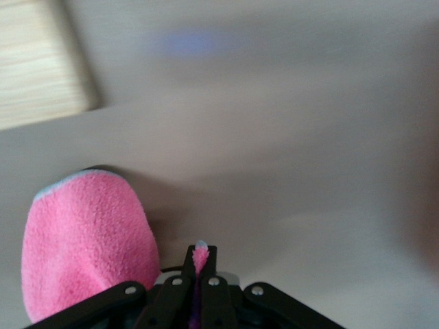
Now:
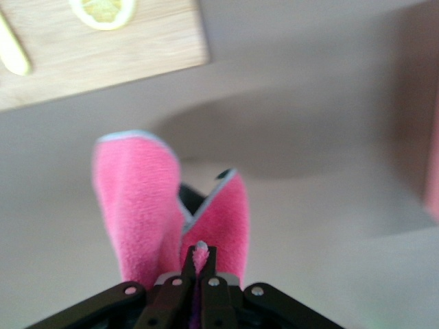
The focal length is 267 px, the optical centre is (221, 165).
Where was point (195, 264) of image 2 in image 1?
on the gripper
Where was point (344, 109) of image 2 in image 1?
[347, 184]
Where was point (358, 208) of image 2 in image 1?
[360, 313]
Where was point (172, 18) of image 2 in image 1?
out of view
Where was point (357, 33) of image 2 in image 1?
[376, 60]
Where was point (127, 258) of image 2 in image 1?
moved
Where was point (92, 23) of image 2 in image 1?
out of view
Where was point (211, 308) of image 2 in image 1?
on the gripper
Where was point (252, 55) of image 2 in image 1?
[181, 94]
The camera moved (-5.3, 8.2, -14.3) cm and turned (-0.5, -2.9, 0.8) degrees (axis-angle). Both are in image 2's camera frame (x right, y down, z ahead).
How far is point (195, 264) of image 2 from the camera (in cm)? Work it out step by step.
Match in image 1: it moves with the camera, so can't triangulate
Depth by eye ≈ 13.7 cm
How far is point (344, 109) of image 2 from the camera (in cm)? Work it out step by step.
Match in image 1: (347, 184)
Lens distortion: small
Without the rotation = (347, 184) rotated by (0.5, 2.9, -0.8) degrees = (364, 180)
Disparity in y = 180 − 109 = 71 px
Pixels from centre = 180 − 165 = 15 px
Depth = (focal length × move down − pixels from centre × move ahead) ÷ disparity = (267 × 8.2 − 15 × (-14.3)) ÷ 71 = (2189.4 − (-214.5)) ÷ 71 = 2403.9 ÷ 71 = 33.9 cm
